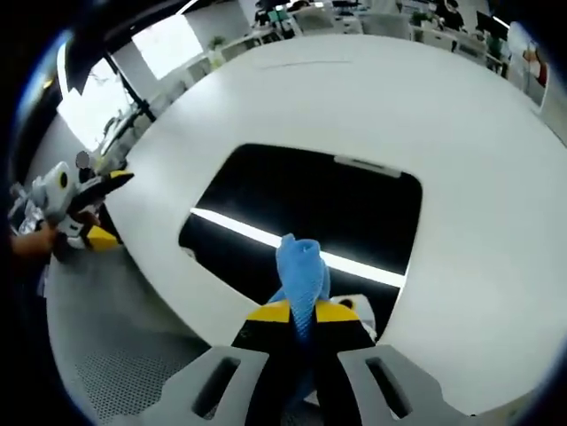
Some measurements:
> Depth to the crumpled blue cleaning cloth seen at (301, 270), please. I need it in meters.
0.108 m.
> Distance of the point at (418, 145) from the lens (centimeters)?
17.3 cm.
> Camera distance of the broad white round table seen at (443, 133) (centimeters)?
17.2 cm.
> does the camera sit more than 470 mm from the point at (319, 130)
Nope.
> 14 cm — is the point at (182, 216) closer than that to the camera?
Nope.
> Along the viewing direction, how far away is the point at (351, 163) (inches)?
7.0 in.
